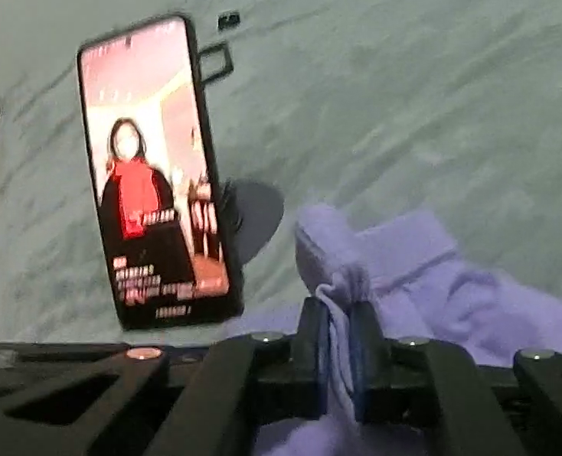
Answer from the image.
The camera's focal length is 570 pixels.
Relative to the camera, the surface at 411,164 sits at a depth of 314 millimeters.
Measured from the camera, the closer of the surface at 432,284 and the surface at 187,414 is the surface at 187,414.
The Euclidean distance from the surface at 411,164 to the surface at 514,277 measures 108 millimeters.
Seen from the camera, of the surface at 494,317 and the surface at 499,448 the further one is the surface at 494,317.
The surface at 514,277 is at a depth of 227 millimeters.
